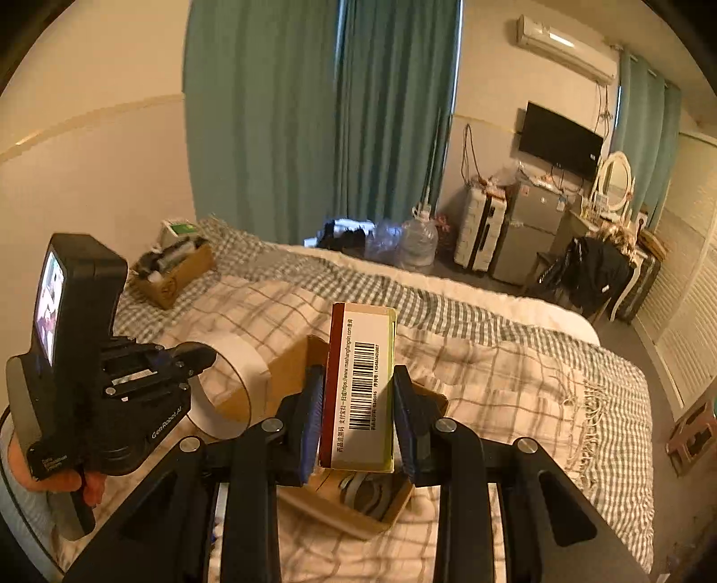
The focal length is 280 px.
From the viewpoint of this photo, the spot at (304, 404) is 89 millimetres away.
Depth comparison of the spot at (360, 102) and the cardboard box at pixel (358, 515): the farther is the spot at (360, 102).
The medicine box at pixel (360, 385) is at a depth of 111 millimetres.
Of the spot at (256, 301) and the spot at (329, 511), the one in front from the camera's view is the spot at (329, 511).
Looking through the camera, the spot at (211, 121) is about 813 millimetres away.
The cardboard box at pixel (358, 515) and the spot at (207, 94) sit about 1255 millimetres from each other.
